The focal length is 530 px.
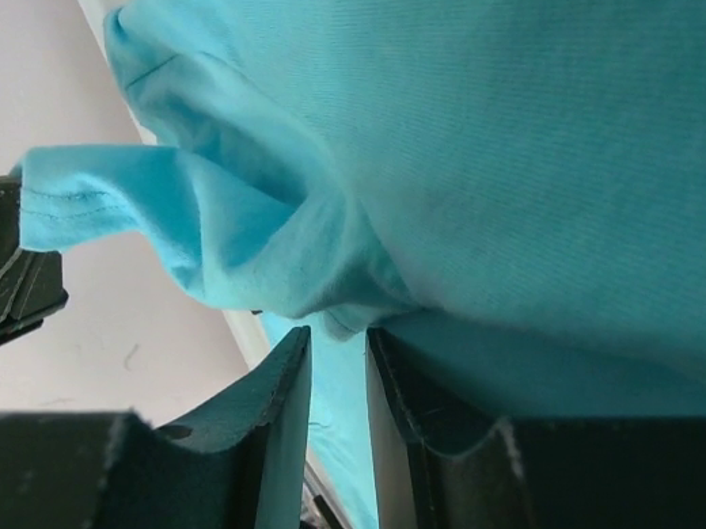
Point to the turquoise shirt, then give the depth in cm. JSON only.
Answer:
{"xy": [308, 267], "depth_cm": 13.1}

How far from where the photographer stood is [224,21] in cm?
13.5

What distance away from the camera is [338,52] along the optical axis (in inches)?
4.01

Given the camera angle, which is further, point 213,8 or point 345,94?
point 213,8

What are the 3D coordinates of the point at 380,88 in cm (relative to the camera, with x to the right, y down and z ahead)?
(0.5, -3.2, 9.7)

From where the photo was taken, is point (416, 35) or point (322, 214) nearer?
point (416, 35)

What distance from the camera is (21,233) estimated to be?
0.624ft

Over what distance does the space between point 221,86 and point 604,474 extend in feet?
0.485

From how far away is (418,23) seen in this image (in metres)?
0.084

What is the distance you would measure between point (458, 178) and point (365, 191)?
27 millimetres

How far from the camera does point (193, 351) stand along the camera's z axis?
668mm

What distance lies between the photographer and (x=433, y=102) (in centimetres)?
8.8

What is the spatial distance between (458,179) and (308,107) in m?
0.045

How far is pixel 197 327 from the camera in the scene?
0.658 m

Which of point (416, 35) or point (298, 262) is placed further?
point (298, 262)

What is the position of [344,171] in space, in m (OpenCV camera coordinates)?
(-0.002, -0.020, 0.115)

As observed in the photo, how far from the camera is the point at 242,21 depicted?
0.418 feet
